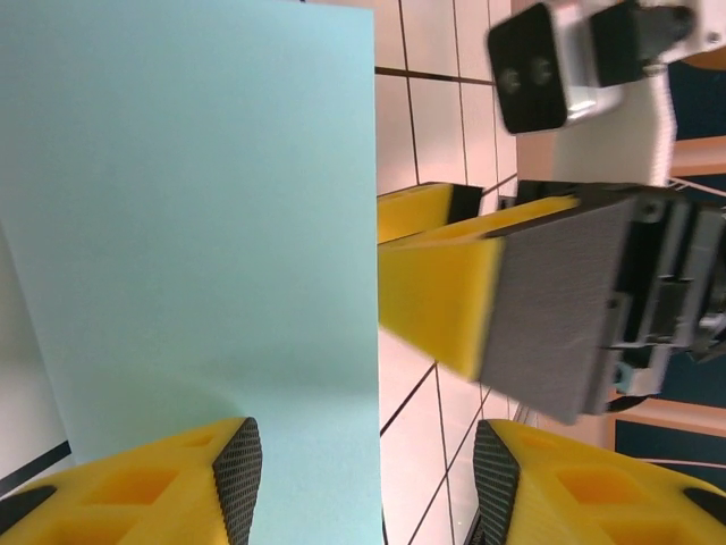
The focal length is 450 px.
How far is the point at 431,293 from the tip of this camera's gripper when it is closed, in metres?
0.037

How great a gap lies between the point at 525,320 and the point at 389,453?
196 millimetres

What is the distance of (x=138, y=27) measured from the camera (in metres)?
0.075

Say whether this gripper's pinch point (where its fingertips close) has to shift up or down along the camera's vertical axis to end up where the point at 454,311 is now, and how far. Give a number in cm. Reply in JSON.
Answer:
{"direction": "up", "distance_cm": 2.6}

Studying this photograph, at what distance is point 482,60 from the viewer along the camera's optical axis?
410 mm

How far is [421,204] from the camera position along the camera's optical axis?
181 mm

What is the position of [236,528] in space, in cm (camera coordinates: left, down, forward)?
(2.2, 4.5, 7.9)

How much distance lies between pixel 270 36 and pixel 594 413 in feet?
0.398

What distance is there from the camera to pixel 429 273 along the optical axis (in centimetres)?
10.8

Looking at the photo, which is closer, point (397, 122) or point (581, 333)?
point (581, 333)

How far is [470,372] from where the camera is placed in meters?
0.106

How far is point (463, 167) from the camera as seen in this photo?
371 mm

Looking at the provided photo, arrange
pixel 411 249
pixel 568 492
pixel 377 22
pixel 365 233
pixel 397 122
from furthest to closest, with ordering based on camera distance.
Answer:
pixel 397 122
pixel 377 22
pixel 411 249
pixel 365 233
pixel 568 492

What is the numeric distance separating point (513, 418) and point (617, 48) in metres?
0.521

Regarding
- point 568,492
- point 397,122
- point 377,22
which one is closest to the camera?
point 568,492

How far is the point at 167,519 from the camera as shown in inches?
2.21

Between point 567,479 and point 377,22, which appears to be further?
point 377,22

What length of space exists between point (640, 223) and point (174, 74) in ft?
0.392

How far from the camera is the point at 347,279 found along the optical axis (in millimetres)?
93

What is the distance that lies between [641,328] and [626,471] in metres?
0.067

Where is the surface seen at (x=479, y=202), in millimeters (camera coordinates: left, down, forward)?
(-50, -31, 190)

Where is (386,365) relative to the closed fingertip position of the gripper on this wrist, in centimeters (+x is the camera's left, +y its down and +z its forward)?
(-1.4, 1.9, 17.3)

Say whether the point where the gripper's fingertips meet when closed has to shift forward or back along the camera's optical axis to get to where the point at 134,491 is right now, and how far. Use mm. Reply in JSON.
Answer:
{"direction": "back", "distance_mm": 23}

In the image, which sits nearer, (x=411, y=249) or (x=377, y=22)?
(x=411, y=249)

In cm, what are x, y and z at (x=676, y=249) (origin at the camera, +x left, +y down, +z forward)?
(-8.7, -0.7, 12.3)

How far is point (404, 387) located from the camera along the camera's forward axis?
0.290 meters

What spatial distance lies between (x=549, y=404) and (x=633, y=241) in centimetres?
5.2
